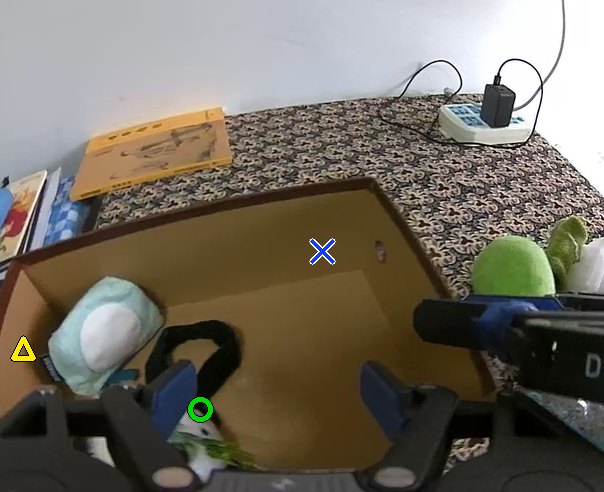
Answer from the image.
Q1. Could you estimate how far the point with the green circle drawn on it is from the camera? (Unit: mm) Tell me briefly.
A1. 271 millimeters or so.

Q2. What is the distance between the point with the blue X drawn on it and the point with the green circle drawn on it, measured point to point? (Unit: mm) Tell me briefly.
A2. Around 176 millimeters.

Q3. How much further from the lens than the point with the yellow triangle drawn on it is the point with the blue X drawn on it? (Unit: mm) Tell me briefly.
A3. 108 millimeters.

